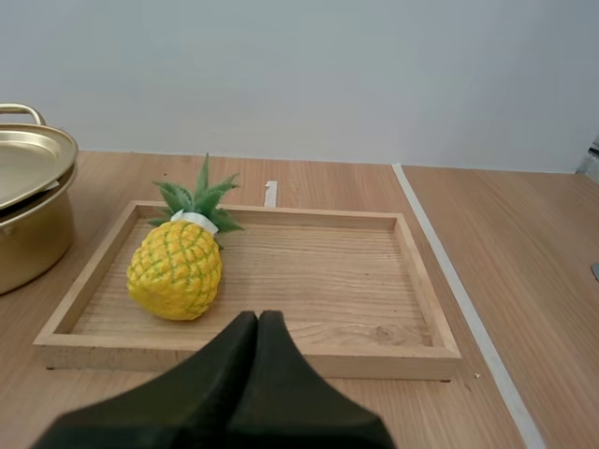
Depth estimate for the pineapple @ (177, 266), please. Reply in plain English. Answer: The scene depth at the pineapple @ (177, 266) is 222 millimeters.
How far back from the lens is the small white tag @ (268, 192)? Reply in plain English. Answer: The small white tag @ (268, 192) sits 412 millimeters from the camera.
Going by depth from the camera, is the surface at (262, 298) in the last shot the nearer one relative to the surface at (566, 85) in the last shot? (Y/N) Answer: Y
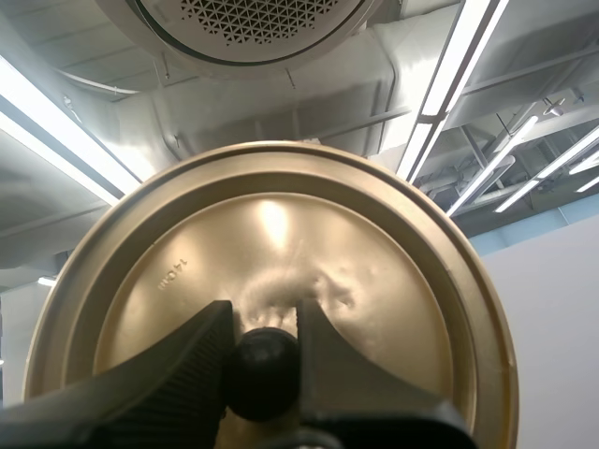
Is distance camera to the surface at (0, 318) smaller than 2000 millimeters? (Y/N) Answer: N
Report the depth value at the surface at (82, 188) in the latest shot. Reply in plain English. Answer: Along the camera's viewing axis, the surface at (82, 188) in the latest shot is 2130 millimeters out.
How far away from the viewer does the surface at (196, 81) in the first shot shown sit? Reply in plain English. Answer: The surface at (196, 81) in the first shot shown is at a depth of 421 millimeters.
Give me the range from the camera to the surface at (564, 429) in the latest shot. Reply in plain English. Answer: The surface at (564, 429) in the latest shot has a depth from the camera of 511 millimeters.
